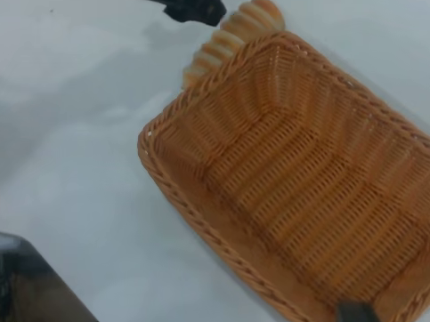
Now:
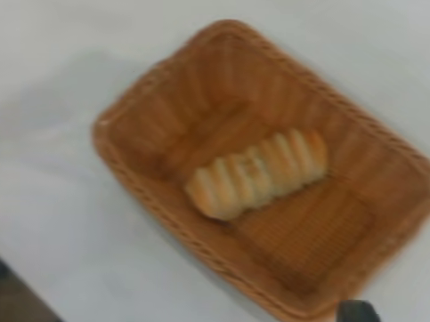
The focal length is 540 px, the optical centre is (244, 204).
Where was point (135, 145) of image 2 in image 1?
[180, 157]
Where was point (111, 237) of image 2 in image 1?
[154, 248]
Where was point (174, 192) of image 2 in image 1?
[218, 205]
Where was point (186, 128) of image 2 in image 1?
[232, 140]
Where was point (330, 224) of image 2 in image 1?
[379, 245]
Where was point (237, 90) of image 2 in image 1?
[285, 101]
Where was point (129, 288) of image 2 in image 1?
[169, 302]
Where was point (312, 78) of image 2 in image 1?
[365, 92]
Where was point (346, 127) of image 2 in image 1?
[400, 145]
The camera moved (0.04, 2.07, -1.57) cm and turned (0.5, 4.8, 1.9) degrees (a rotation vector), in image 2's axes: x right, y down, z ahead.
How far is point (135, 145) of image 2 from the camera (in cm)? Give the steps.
In image 1: (180, 157)
Lens distortion: small
Corrected for the turn = (180, 157) rotated by (-0.5, -4.8, -1.9) degrees = (132, 164)
Shift in y = 164 - 145 = 19 px
Pixels from centre = 164 - 204 = -40 px
Depth = (focal length · move down - pixels from centre · move ahead) / shift = (540 · 2.07 - (-40) · (-1.57)) / 19 = (1117.8 - 62.8) / 19 = 1055 / 19 = 55.5 cm
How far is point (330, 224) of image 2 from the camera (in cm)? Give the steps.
In image 1: (379, 245)
Lens distortion: small
Corrected for the turn = (379, 245) rotated by (-0.5, -4.8, -1.9) degrees = (333, 245)
Shift in y = 245 - 224 = 21 px
Pixels from centre = 245 - 204 = 41 px
Depth = (focal length · move down - pixels from centre · move ahead) / shift = (540 · 2.07 - 41 · (-1.57)) / 21 = (1117.8 - (-64.37)) / 21 = 1182.17 / 21 = 56.3 cm
